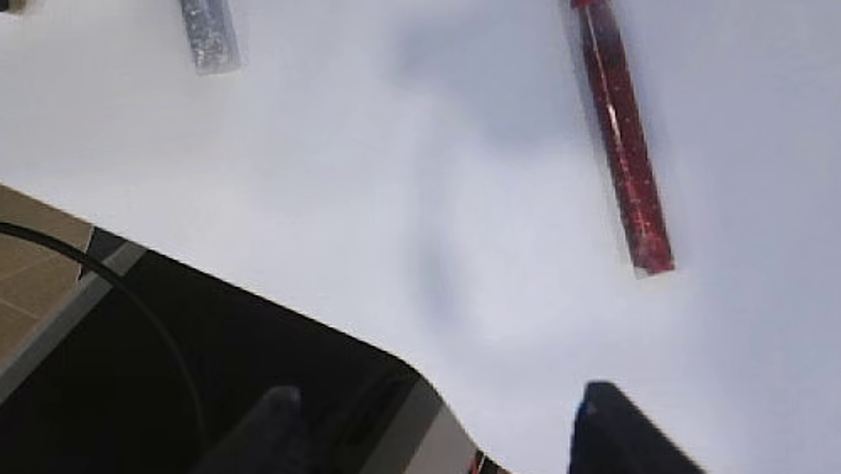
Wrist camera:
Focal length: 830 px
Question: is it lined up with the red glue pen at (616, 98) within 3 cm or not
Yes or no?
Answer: no

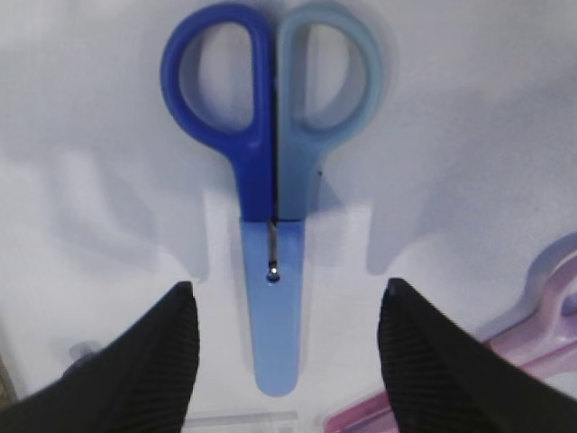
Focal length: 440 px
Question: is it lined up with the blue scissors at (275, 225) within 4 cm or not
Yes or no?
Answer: yes

